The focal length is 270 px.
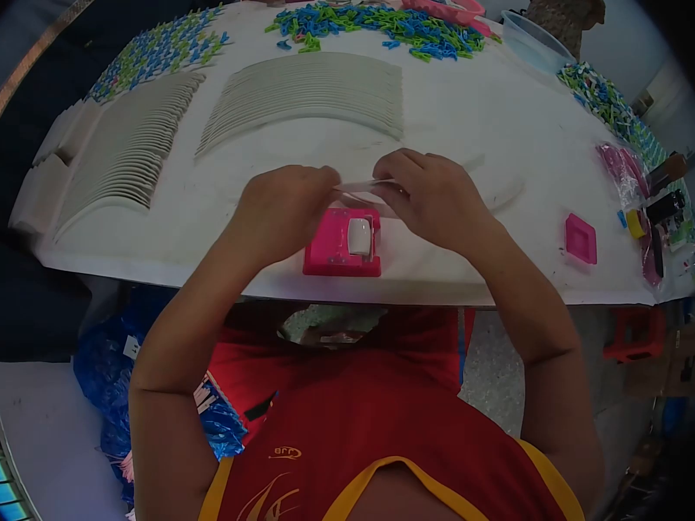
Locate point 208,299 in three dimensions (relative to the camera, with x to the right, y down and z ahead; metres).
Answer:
(-0.137, 0.038, 0.236)

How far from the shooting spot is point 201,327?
0.240 meters

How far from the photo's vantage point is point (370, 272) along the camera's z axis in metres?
0.382

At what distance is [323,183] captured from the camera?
257 mm

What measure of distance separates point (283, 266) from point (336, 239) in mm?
87

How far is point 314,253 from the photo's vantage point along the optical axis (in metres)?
0.370

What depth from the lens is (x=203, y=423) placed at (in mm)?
807

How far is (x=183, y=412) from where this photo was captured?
22.6cm

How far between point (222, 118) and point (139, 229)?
28.2 cm

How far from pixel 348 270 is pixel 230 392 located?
369 millimetres

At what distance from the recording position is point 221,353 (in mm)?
498

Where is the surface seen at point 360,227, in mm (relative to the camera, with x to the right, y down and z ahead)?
(19, -47, 385)

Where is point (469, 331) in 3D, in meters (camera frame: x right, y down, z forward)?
(0.275, 0.155, 0.534)

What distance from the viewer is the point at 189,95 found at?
47.2cm

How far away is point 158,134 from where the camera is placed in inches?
17.15
